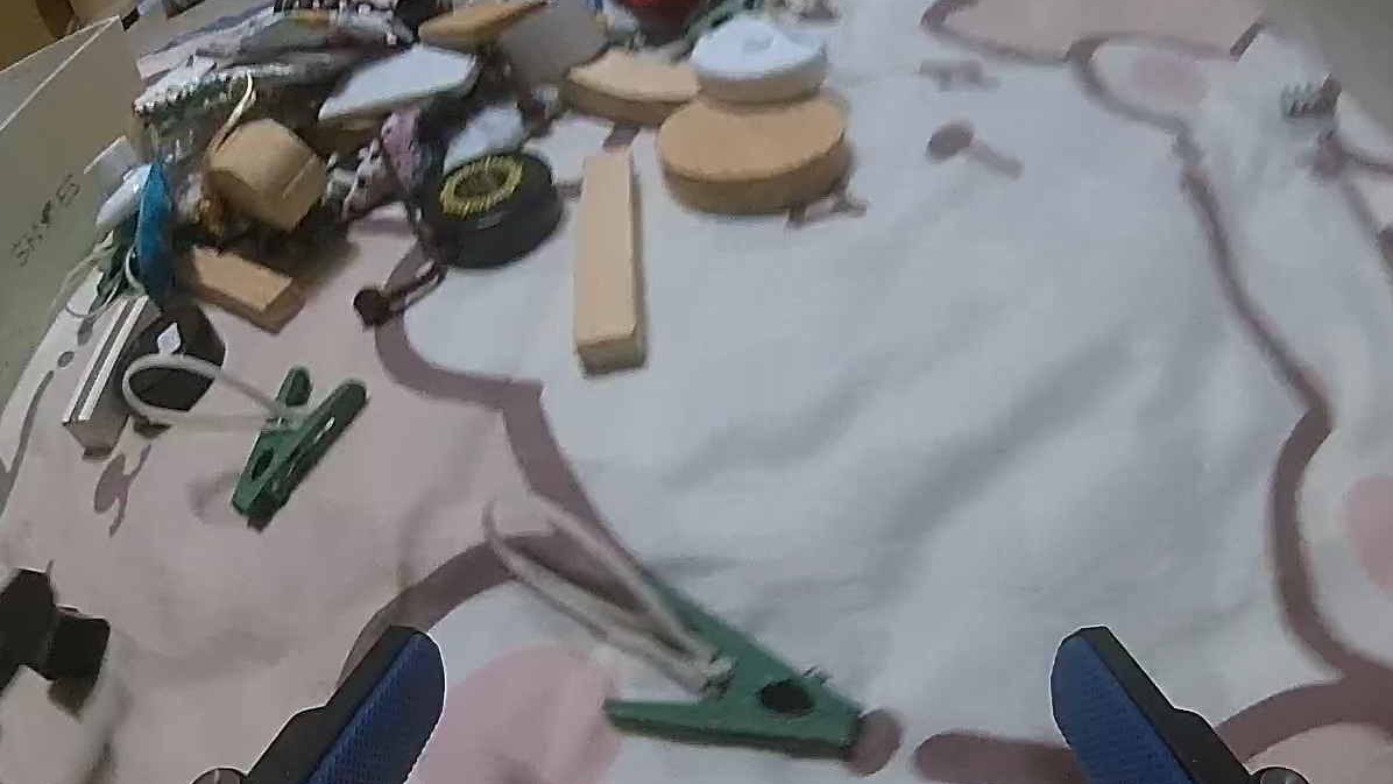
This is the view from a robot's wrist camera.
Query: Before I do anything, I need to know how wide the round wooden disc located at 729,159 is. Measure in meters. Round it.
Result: About 0.06 m
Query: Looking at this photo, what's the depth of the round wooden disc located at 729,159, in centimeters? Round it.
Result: About 22 cm
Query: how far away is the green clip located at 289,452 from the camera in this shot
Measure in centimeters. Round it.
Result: About 17 cm
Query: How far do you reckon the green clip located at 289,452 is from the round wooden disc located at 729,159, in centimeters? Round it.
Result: About 16 cm
